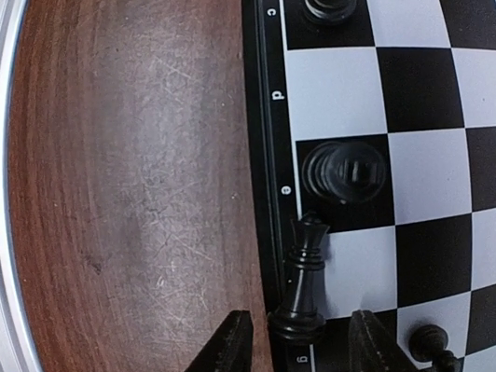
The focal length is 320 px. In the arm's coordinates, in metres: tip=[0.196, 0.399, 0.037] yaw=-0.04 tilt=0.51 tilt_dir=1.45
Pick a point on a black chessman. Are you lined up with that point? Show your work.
Black chessman: at (296, 323)
Spot straight below the gripper: (300, 327)
Error right in the image ≈ -0.001 m
Error up in the image ≈ 0.003 m
Image right, in the arm's axes = (cos(yaw), sin(yaw)) = (cos(-0.04), sin(-0.04)) = (0.999, -0.040)
Image up, in the arm's axes = (-sin(yaw), cos(yaw)) = (0.040, 0.999)
Move = error right × image right + error up × image up = -0.001 × (0.999, -0.040) + 0.003 × (0.040, 0.999) = (-0.001, 0.003) m
New position = tip + move = (0.196, 0.399) + (-0.001, 0.003) = (0.195, 0.402) m
Distance to move = √((-0.001)² + 0.003²) = 0.003 m
Lined up (within 0.02 m)? 0.003 < 0.02, so yes
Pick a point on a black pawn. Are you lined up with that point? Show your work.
Black pawn: at (428, 342)
Spot straight below the gripper: (300, 327)
Error right in the image ≈ 0.047 m
Error up in the image ≈ -0.014 m
Image right, in the arm's axes = (cos(yaw), sin(yaw)) = (cos(-0.04), sin(-0.04)) = (0.999, -0.040)
Image up, in the arm's axes = (-sin(yaw), cos(yaw)) = (0.040, 0.999)
Move = error right × image right + error up × image up = 0.047 × (0.999, -0.040) + (-0.014) × (0.040, 0.999) = (0.046, -0.016) m
New position = tip + move = (0.196, 0.399) + (0.046, -0.016) = (0.242, 0.383) m
Distance to move = √(0.046² + (-0.016)²) = 0.049 m
Lined up (within 0.02 m)? 0.049 ≥ 0.02, so no
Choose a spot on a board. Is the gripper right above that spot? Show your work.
Board: at (455, 71)
Spot straight below the gripper: (300, 327)
Error right in the image ≈ 0.061 m
Error up in the image ≈ 0.087 m
Image right, in the arm's axes = (cos(yaw), sin(yaw)) = (cos(-0.04), sin(-0.04)) = (0.999, -0.040)
Image up, in the arm's axes = (-sin(yaw), cos(yaw)) = (0.040, 0.999)
Move = error right × image right + error up × image up = 0.061 × (0.999, -0.040) + 0.087 × (0.040, 0.999) = (0.064, 0.084) m
New position = tip + move = (0.196, 0.399) + (0.064, 0.084) = (0.260, 0.483) m
Distance to move = √(0.064² + 0.084²) = 0.106 m
Lined up (within 0.02 m)? 0.106 ≥ 0.02, so no
